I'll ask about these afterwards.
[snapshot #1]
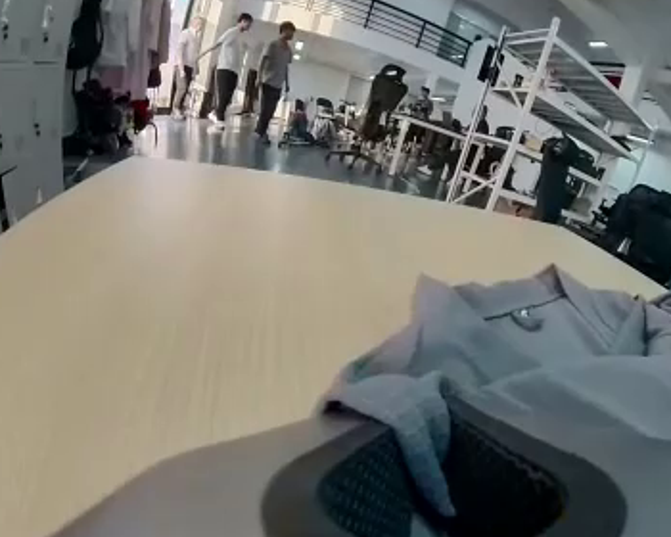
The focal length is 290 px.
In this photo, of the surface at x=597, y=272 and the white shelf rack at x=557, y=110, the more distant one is the white shelf rack at x=557, y=110.
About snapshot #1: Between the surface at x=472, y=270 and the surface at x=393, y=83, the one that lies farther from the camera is the surface at x=393, y=83.
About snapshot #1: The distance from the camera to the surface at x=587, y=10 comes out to 1.435 metres.
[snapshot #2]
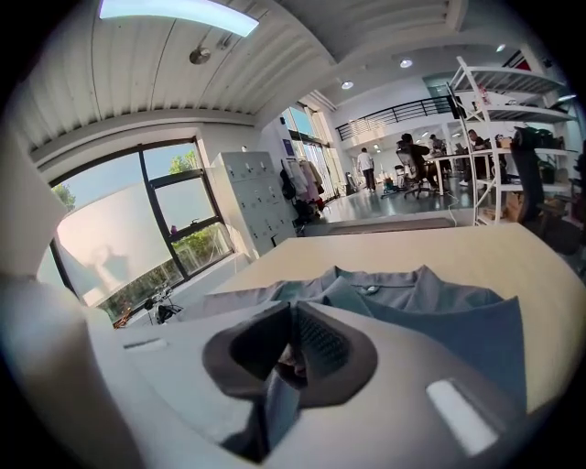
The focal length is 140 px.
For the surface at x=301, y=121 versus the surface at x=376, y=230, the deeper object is the surface at x=301, y=121.
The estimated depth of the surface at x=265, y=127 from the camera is 2.672 metres.
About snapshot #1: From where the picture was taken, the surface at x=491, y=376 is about 0.127 metres away.
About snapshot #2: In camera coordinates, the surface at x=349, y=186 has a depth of 5.527 metres.
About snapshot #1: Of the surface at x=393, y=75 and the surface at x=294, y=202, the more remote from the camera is the surface at x=393, y=75.
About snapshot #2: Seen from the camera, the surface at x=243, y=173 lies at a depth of 1.760 metres.
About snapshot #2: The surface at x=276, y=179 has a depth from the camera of 2.244 metres.
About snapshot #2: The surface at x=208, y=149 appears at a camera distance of 1.753 metres.
